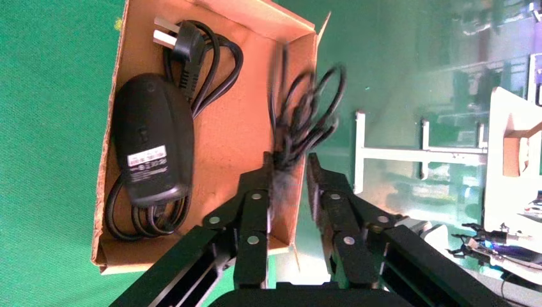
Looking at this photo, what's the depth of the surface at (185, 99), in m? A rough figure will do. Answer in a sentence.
The surface at (185, 99) lies at roughly 0.24 meters from the camera.
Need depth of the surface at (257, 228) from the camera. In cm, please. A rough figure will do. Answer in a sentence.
The estimated depth of the surface at (257, 228) from the camera is 9 centimeters.
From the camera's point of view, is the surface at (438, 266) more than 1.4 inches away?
Yes.
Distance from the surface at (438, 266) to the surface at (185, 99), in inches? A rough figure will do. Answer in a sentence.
In the real scene, the surface at (185, 99) and the surface at (438, 266) are separated by 9 inches, point to point.
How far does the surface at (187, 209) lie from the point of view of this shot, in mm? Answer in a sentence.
From the lens, the surface at (187, 209) is about 271 millimeters away.
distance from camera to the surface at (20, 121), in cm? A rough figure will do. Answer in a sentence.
From the viewpoint of this photo, the surface at (20, 121) is 20 centimeters away.
